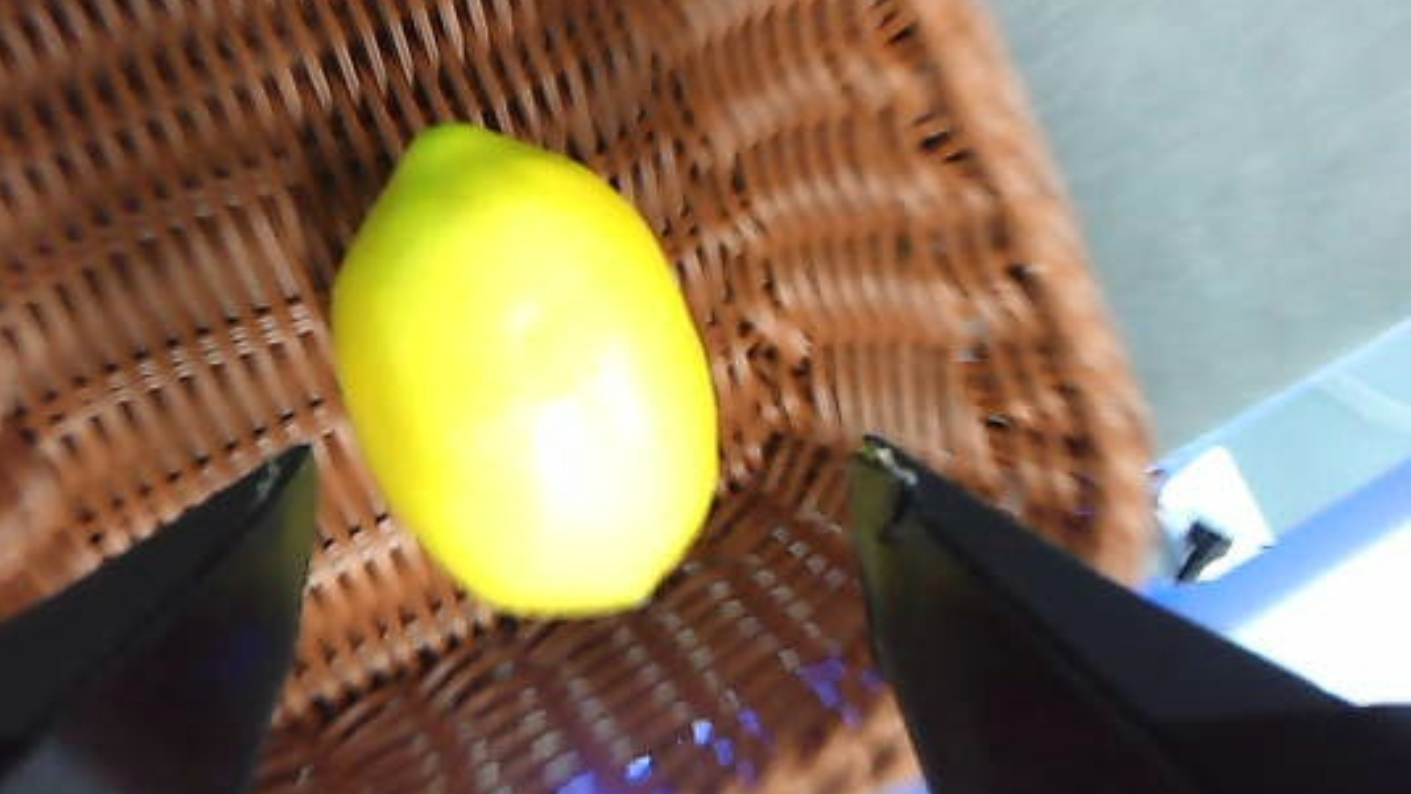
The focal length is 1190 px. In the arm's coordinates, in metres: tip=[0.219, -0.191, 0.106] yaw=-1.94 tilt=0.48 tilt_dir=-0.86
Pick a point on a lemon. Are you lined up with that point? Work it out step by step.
Lemon: pixel (526, 367)
Going straight down, the gripper lands at: (515, 442)
Offset right in the image ≈ 0.002 m
Offset up in the image ≈ 0.011 m
Image right, in the arm's axes = (cos(yaw), sin(yaw)) = (cos(-1.94), sin(-1.94)) = (-0.361, -0.933)
Image up, in the arm's axes = (-sin(yaw), cos(yaw)) = (0.933, -0.361)
Move = offset right × image right + offset up × image up = 0.002 × (-0.361, -0.933) + 0.011 × (0.933, -0.361) = (0.010, -0.006) m
Goal = tip + move = (0.219, -0.191) + (0.010, -0.006) = (0.229, -0.197) m
Length of the move = √(0.010² + (-0.006)²) = 0.012 m
Lined up (within 0.02 m)? 0.012 < 0.02, so yes
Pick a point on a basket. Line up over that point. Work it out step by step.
Basket: pixel (829, 135)
Going straight down, the gripper lands at: (515, 442)
Offset right in the image ≈ 0.061 m
Offset up in the image ≈ 0.050 m
Image right, in the arm's axes = (cos(yaw), sin(yaw)) = (cos(-1.94), sin(-1.94)) = (-0.361, -0.933)
Image up, in the arm's axes = (-sin(yaw), cos(yaw)) = (0.933, -0.361)
Move = offset right × image right + offset up × image up = 0.061 × (-0.361, -0.933) + 0.050 × (0.933, -0.361) = (0.025, -0.075) m
Goal = tip + move = (0.219, -0.191) + (0.025, -0.075) = (0.244, -0.266) m
Length of the move = √(0.025² + (-0.075)²) = 0.079 m
Lined up before moving (within 0.02 m)? 0.079 ≥ 0.02, so no
